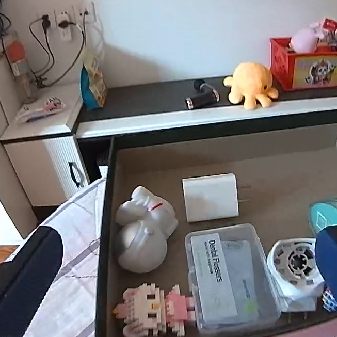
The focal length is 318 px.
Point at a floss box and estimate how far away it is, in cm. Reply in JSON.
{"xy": [232, 275], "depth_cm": 21.5}
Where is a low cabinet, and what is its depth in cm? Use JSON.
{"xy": [225, 107], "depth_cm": 113.0}
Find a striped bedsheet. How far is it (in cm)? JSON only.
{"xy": [69, 289], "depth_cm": 24.3}
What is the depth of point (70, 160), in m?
1.095
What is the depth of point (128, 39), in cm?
127.6
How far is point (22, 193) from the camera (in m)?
1.160
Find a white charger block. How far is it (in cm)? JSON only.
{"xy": [210, 196], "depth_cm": 29.4}
